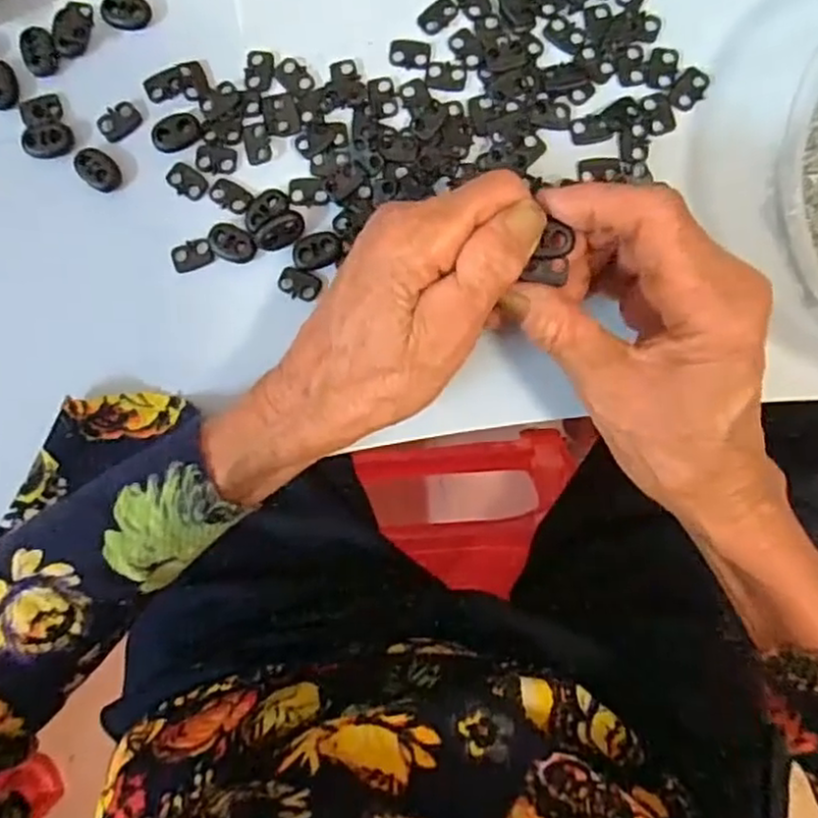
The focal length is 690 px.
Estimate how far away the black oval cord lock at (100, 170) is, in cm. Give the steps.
Opposite edges: (78, 151), (119, 188)
Physical size ≈ 2.4 cm
Size in the image = √((119 - 78)² + (188 - 151)²) = 55 px
Depth = focal length · physical size / size in the image = 690 · 2.4 / 55 = 30.1 cm
